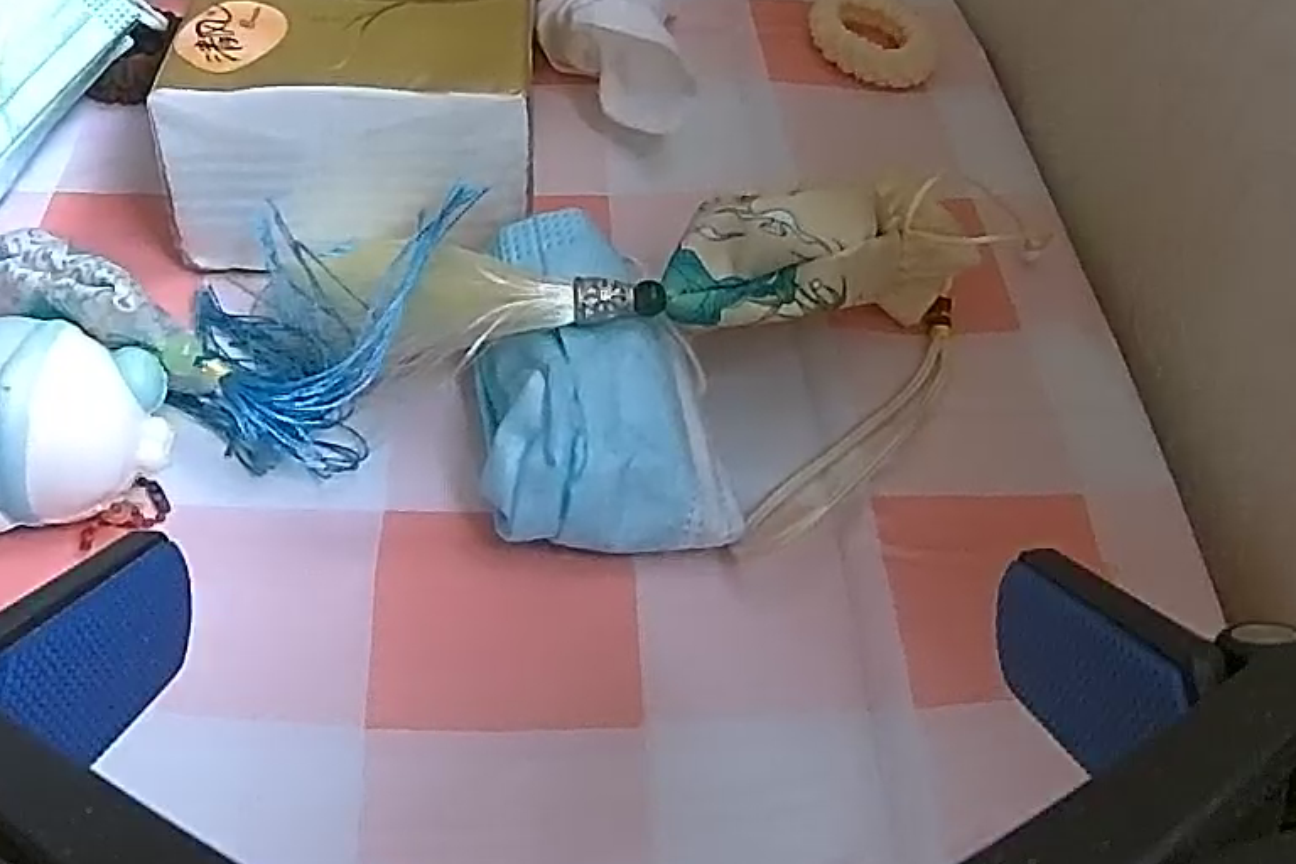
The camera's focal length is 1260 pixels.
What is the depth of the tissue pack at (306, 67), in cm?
32.3
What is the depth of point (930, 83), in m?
0.419
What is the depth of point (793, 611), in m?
0.261
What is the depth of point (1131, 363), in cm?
33.8
